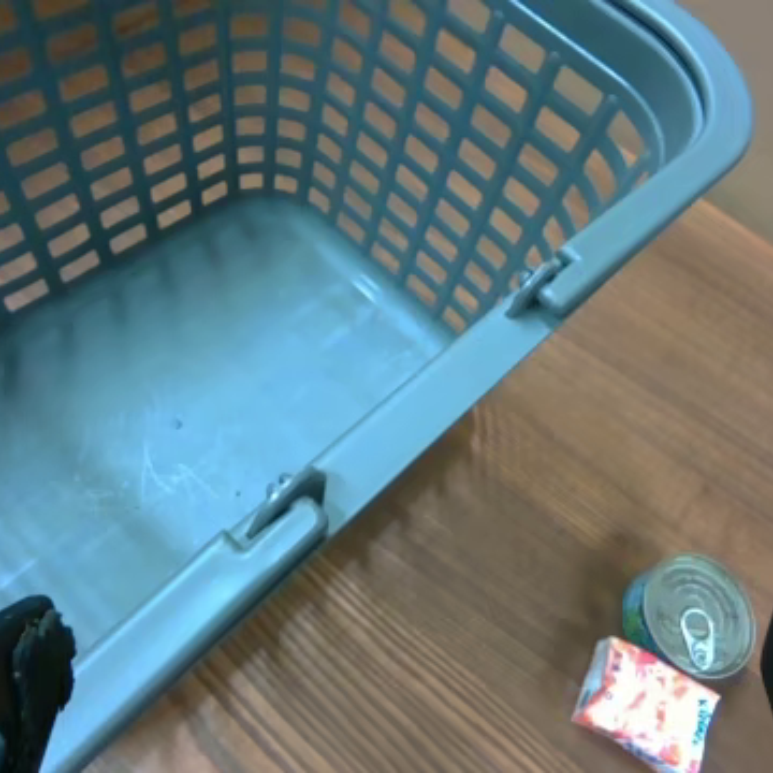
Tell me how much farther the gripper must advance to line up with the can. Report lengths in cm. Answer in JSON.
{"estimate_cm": 25.8}
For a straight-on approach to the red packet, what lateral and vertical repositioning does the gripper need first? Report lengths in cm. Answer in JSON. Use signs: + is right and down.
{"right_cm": 13.2, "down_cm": 26.6}
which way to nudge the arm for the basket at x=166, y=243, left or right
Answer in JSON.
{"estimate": "left"}
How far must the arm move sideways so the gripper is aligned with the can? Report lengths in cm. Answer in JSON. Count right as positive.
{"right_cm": 16.7}
